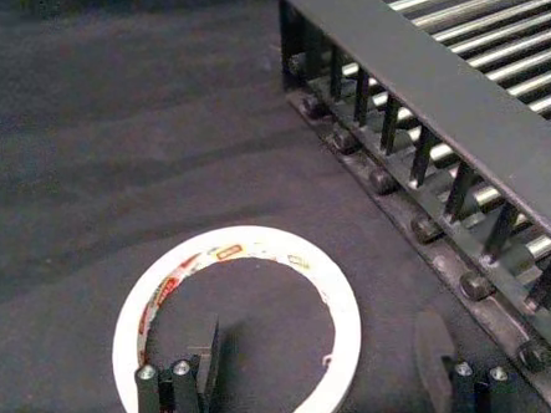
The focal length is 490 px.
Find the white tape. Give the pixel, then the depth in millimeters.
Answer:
(230,248), 215 millimeters

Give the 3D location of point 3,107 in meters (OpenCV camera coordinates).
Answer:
(-0.165, -0.060, 0.301)

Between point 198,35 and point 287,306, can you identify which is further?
point 198,35

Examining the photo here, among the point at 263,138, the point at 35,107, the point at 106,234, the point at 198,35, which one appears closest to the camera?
the point at 106,234

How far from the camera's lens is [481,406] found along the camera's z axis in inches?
5.89

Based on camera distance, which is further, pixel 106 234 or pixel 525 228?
pixel 106 234

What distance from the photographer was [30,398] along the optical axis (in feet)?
0.61

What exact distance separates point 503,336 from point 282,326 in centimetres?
8.3

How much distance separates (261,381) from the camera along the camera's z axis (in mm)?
182

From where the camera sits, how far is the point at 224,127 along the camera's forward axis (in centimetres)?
27.4

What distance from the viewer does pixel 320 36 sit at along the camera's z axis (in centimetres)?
24.5

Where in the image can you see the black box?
[460, 113]

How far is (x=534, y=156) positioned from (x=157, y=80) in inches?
9.48

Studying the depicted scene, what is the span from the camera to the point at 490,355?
0.18 m

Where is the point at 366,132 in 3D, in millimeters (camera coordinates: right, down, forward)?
(43, -35, 231)

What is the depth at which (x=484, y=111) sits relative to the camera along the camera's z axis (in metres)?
0.14

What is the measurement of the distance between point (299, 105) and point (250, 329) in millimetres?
132

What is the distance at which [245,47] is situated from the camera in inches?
12.82
